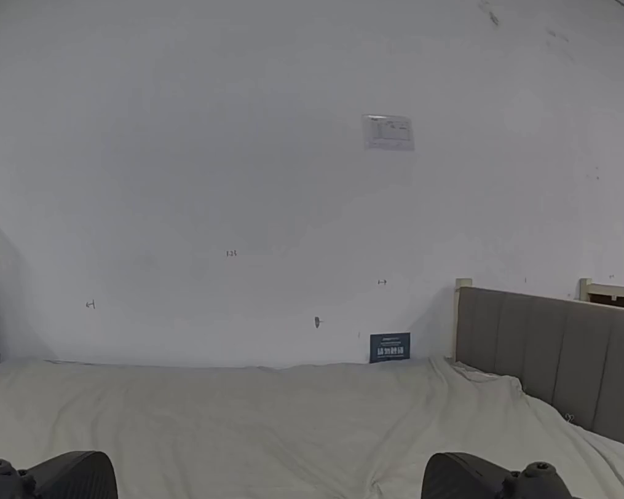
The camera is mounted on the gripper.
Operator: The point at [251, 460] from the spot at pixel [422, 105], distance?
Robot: 1.52 m
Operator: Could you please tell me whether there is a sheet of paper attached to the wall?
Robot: Yes, there is a sheet of paper on the wall.
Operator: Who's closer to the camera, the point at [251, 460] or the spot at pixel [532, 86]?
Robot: The point at [251, 460]
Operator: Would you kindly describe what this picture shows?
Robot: The picture shows a bed with a pale cover and a grey padded headboard beside a plain, marked wall, with a small dark sign propped up against the wall and dark gripper parts at the bottom edge.
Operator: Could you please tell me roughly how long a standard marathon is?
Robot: A standard marathon is about 42.2 kilometres long.
